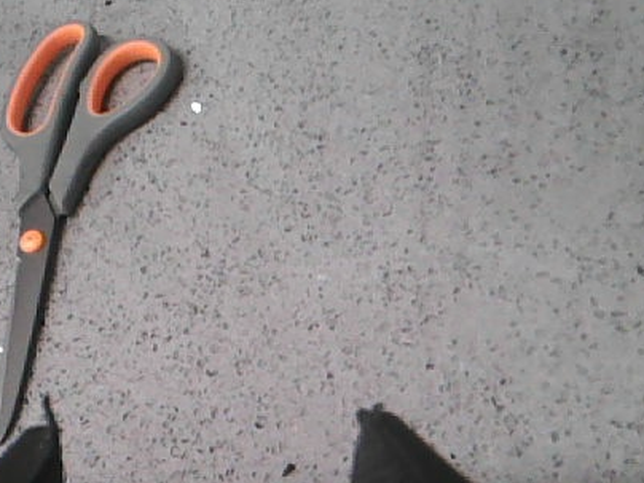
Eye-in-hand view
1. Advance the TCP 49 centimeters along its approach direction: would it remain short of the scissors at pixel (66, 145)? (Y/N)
N
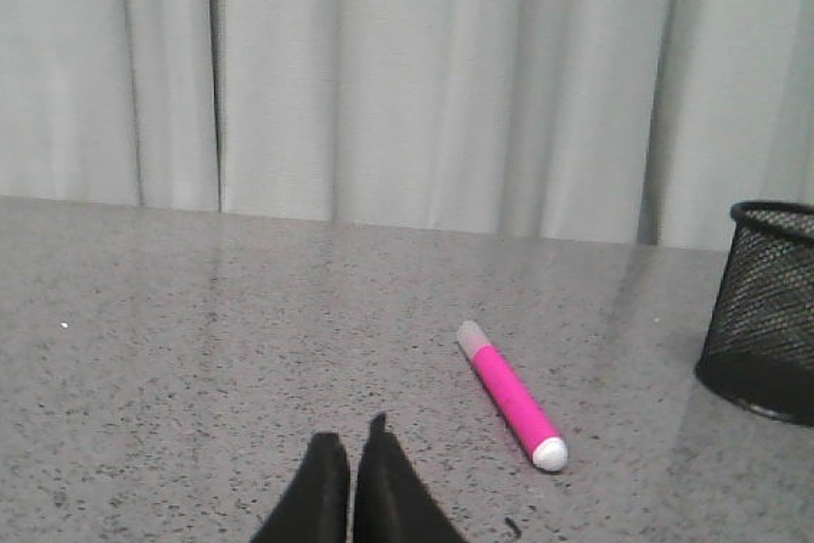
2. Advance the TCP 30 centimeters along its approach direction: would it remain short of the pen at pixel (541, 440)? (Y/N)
N
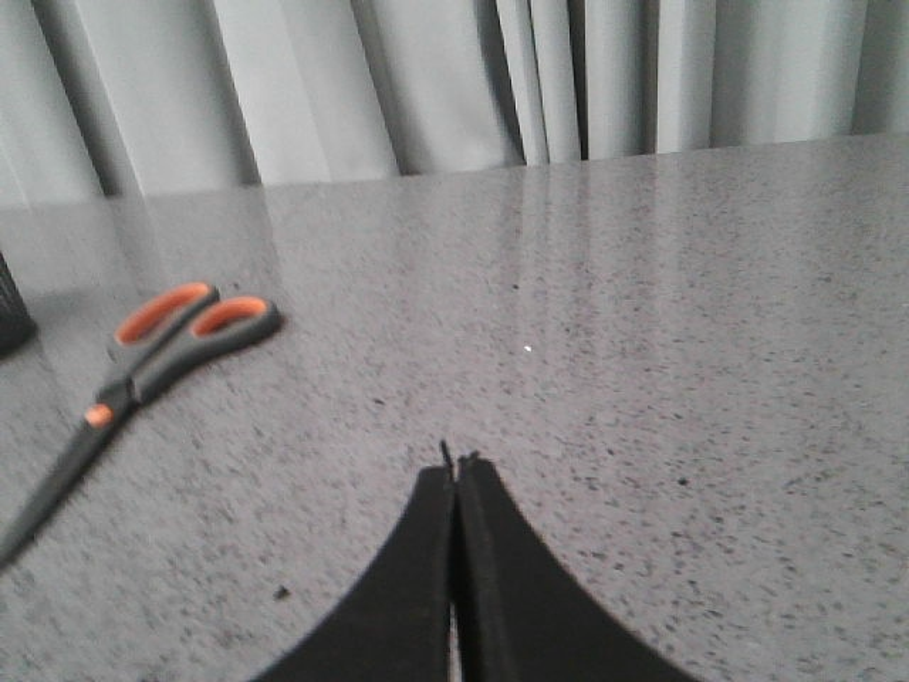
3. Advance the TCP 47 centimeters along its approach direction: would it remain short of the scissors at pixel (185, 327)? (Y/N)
N
